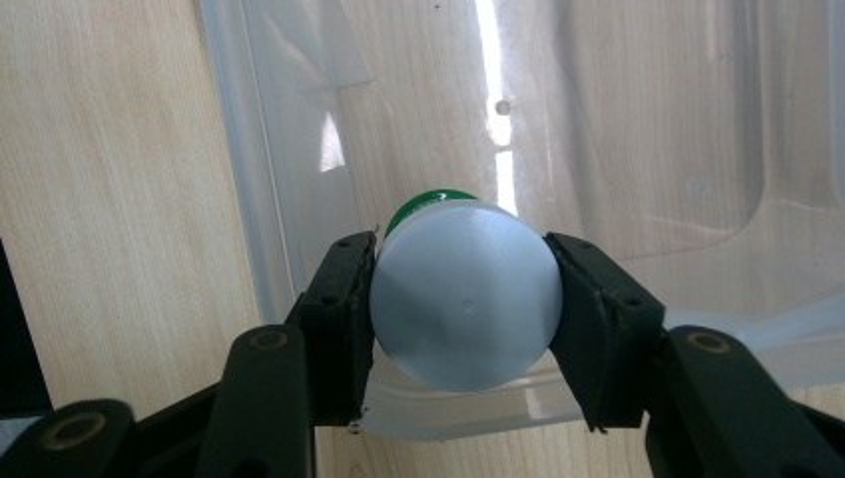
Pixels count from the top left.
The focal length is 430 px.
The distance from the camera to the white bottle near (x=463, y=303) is 8.4 cm.
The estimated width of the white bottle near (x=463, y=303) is 3.8 cm.
